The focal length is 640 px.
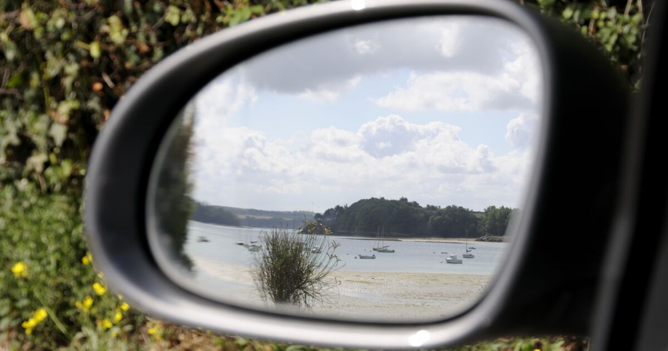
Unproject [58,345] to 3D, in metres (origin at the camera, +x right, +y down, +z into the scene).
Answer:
(-2.31, 1.42, 5.36)

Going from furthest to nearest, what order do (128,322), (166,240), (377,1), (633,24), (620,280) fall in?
(128,322)
(633,24)
(166,240)
(377,1)
(620,280)

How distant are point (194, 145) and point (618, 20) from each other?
8.48 feet

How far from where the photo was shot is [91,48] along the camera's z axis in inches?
206

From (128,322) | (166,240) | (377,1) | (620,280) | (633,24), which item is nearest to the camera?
(620,280)

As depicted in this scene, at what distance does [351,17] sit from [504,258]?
617 mm

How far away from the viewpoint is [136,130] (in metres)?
1.58

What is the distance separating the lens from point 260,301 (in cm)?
165

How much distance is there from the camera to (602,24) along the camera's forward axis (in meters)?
3.44

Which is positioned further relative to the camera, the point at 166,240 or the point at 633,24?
the point at 633,24

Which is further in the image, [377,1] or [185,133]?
[185,133]

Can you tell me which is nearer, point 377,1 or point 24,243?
point 377,1

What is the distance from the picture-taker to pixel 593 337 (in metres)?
1.02

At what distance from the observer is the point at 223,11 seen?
464 cm

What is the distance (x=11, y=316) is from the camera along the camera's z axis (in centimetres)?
525

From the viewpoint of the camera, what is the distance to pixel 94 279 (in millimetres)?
5160

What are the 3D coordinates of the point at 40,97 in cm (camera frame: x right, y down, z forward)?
(-255, -68, 557)

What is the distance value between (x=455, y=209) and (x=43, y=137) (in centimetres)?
503

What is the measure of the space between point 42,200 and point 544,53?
5.42 metres

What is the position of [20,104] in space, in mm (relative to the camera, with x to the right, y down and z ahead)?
(-2834, -641, 5789)

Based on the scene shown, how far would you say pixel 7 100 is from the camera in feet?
19.0

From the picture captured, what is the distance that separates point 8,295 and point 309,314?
187 inches

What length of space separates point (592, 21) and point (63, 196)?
14.4 feet
